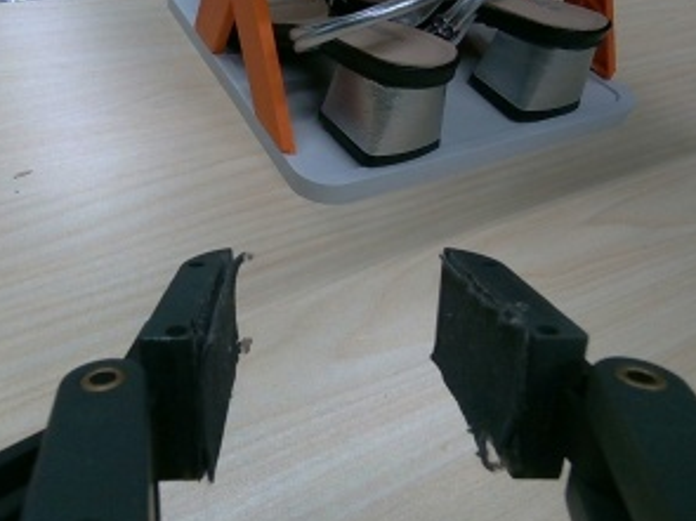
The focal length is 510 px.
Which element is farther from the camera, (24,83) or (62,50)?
(62,50)

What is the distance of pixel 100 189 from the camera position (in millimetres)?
237

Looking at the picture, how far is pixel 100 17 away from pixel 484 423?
0.39 metres

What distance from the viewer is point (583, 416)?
7.0 centimetres

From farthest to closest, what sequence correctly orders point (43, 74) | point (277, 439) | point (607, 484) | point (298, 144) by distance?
point (43, 74) → point (298, 144) → point (277, 439) → point (607, 484)

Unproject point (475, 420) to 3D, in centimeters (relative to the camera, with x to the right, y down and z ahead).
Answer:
(2.1, 2.6, 8.7)

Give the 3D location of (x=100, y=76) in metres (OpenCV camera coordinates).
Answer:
(-0.153, -0.113, 0.299)

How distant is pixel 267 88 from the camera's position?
24.8 cm

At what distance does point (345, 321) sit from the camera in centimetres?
21.0

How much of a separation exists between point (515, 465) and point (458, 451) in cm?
11.1

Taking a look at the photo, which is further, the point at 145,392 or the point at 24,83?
the point at 24,83

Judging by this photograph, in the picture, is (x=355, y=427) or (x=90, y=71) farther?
(x=90, y=71)

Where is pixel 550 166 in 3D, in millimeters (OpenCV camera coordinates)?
(113, -53, 300)

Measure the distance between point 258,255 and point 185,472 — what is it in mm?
156

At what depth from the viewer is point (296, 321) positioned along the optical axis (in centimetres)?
20.6

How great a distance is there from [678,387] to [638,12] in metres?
0.50

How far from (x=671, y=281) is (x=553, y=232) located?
0.06 m

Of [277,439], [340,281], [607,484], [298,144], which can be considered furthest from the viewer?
[298,144]

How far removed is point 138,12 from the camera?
358 mm

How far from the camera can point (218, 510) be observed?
0.510 feet

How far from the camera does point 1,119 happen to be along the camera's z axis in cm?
26.1

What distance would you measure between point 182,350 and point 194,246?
0.525 ft

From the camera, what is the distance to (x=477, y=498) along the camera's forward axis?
0.17m
